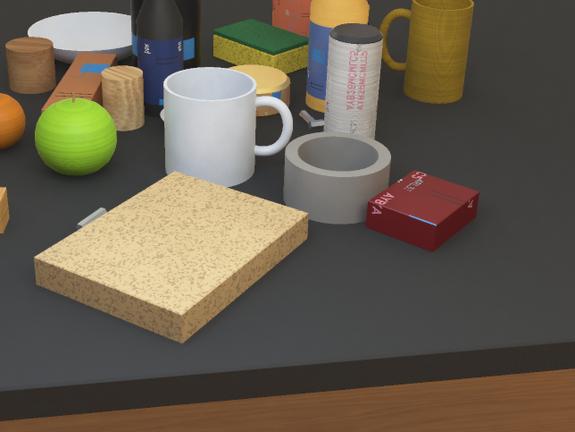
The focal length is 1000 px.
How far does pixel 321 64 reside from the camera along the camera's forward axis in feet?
3.662

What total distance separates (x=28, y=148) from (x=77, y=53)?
0.206m

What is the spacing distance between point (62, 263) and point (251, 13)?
2.486ft

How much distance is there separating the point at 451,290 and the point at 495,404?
126.9 cm

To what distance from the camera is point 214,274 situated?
78.0cm

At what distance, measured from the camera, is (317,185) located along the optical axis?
35.37 inches

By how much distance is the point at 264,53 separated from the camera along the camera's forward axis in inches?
48.02

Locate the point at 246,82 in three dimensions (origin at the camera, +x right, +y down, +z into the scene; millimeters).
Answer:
(-40, -131, 984)

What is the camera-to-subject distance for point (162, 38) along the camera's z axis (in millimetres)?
1068

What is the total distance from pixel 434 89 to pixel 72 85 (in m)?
0.415

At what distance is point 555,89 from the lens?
1.231 m

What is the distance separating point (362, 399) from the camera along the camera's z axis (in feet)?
6.615

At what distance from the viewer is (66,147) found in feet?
3.065

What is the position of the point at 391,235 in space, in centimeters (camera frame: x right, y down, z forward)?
(9.3, 1.8, 89.4)

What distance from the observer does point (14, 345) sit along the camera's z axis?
0.734 metres

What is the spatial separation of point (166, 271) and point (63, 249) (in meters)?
0.090

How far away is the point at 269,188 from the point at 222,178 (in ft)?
0.152

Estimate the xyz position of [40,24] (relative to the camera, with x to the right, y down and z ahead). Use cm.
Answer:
(-31.7, -24.6, 127.9)
